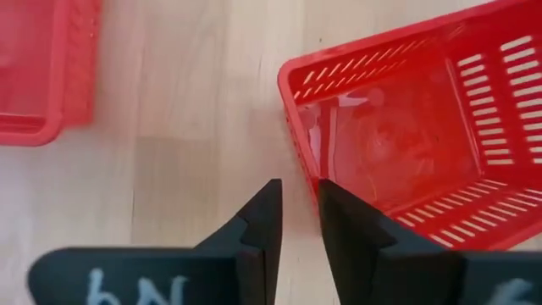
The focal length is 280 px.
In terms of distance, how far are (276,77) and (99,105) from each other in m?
0.10

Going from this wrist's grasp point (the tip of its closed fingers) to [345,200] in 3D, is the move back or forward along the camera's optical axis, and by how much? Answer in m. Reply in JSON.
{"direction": "back", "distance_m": 0.021}

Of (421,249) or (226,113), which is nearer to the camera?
(421,249)

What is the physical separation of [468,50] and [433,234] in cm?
11.1

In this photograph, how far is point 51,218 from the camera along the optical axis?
0.444ft

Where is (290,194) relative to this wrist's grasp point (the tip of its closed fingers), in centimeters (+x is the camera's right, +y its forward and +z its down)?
(0.1, 5.2, 0.6)

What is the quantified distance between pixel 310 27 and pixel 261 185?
3.97 inches

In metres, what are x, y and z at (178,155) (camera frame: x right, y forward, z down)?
(-0.050, 0.150, 0.001)

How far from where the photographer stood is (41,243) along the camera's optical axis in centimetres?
13.4

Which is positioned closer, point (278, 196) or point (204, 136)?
point (278, 196)

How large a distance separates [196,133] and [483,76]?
6.86 inches

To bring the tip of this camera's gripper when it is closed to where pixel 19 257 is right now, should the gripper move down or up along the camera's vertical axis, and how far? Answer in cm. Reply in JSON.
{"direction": "down", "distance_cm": 3.2}

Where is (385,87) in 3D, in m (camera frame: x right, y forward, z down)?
(0.071, 0.170, -0.040)

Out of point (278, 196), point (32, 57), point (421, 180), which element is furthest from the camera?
point (421, 180)

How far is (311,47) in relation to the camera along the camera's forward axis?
16.9 centimetres

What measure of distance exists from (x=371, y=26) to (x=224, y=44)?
9.5 cm

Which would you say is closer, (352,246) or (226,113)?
(352,246)

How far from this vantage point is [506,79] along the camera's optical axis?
155mm

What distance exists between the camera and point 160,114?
0.15 meters

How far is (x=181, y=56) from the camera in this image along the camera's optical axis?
0.15m

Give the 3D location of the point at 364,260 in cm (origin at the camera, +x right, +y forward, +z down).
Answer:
(2.3, 6.7, 2.6)

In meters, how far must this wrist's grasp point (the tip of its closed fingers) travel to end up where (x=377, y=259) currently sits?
0.05

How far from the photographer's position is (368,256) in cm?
6.4

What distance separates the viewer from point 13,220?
0.13 meters

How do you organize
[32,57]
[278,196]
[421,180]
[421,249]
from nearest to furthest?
[421,249] < [278,196] < [32,57] < [421,180]

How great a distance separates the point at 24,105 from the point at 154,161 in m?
0.07

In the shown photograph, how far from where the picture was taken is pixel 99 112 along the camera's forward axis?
143 mm
